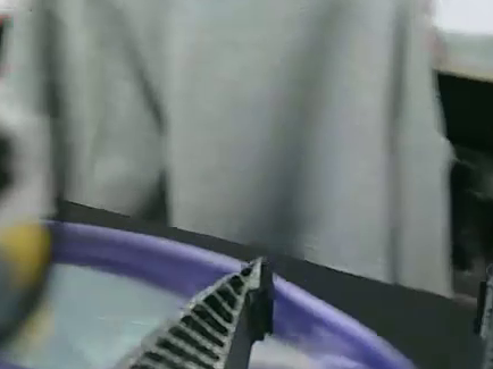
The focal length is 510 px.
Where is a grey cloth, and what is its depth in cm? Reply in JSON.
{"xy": [301, 145], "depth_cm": 56.1}
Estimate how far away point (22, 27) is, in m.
0.550
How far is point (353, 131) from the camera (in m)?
0.524
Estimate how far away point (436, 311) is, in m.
0.392
